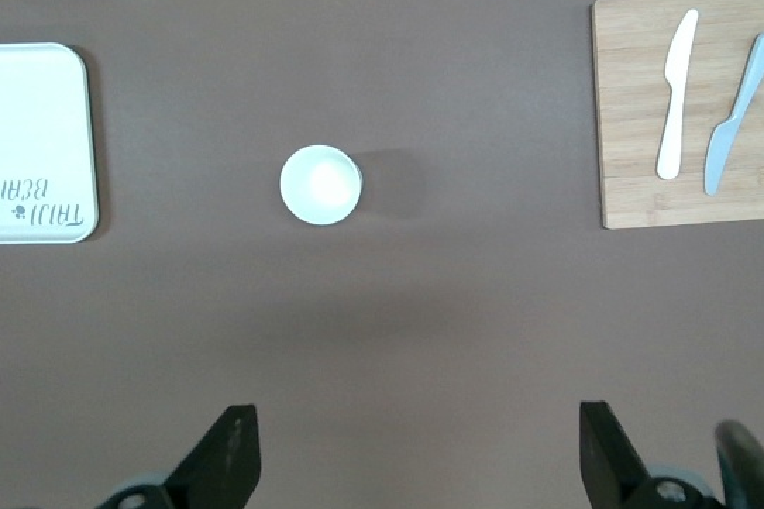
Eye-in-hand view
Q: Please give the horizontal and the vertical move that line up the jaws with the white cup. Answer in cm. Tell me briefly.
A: 12.2 cm left and 4.4 cm up should do it.
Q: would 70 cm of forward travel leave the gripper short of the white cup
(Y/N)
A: N
